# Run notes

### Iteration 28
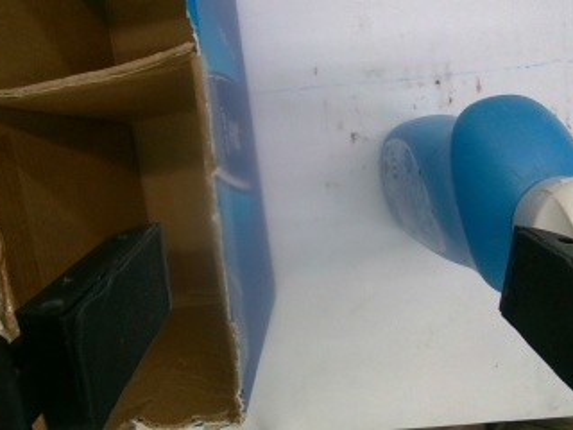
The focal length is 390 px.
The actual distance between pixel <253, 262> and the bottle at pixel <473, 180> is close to 12.4 centimetres.

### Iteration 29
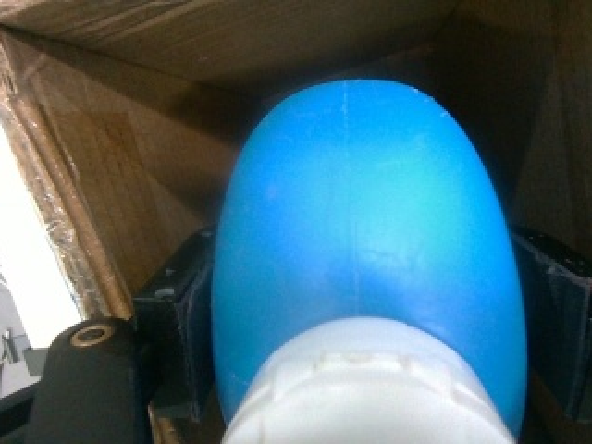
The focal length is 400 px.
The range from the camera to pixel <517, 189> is 11.6 centimetres.
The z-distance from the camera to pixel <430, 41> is 18.2 centimetres.
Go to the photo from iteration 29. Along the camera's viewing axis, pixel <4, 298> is 111.1 centimetres out.
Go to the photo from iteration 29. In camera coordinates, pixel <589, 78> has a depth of 6.8 centimetres.
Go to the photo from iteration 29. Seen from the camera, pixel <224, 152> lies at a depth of 14.3 centimetres.
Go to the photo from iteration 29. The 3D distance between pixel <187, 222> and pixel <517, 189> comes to 9.6 centimetres.
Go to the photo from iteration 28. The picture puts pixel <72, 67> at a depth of 23.7 centimetres.
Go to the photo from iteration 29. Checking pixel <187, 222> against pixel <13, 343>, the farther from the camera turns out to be pixel <13, 343>.
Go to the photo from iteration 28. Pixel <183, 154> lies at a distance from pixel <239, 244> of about 14.8 centimetres.
